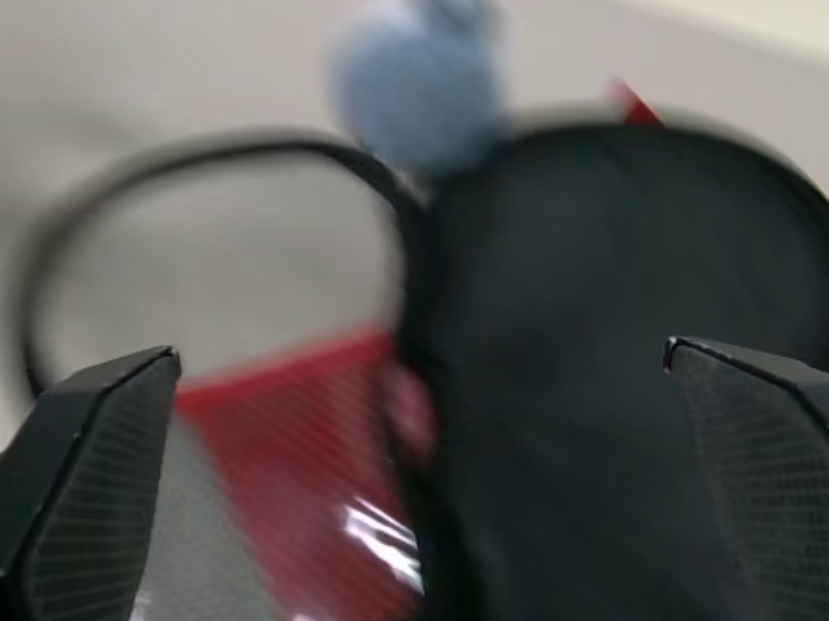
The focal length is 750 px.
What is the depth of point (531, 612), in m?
0.21
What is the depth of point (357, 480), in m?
0.24
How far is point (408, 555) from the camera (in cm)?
22.4
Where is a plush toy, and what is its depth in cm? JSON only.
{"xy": [425, 78], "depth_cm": 30.9}
